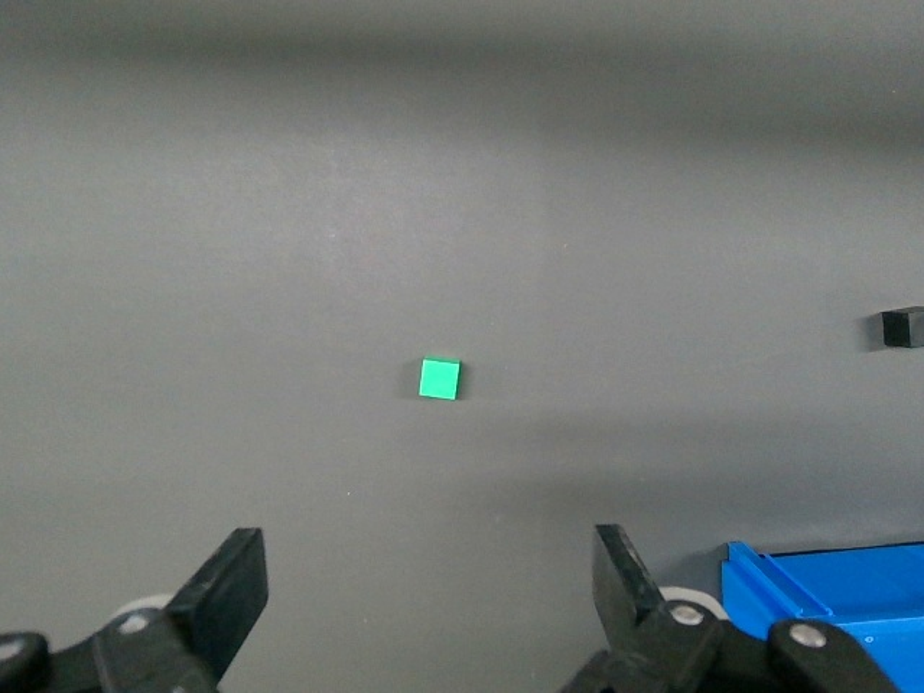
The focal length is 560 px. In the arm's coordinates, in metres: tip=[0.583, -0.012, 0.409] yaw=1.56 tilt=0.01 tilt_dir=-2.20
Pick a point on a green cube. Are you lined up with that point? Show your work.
Green cube: pixel (439, 378)
Spot straight below the gripper: (461, 380)
Gap right in the picture ≈ -0.022 m
Gap up in the picture ≈ 0.004 m
Picture right, in the arm's axes = (cos(yaw), sin(yaw)) = (cos(1.56), sin(1.56)) = (0.011, 1.000)
Picture up, in the arm's axes = (-sin(yaw), cos(yaw)) = (-1.000, 0.011)
Move = gap right × picture right + gap up × picture up = -0.022 × (0.011, 1.000) + 0.004 × (-1.000, 0.011) = (-0.004, -0.022) m
Target = tip + move = (0.583, -0.012) + (-0.004, -0.022) = (0.579, -0.034) m
Distance to move = √((-0.004)² + (-0.022)²) = 0.022 m
Lined up (within 0.02 m)? 0.022 ≥ 0.02, so no
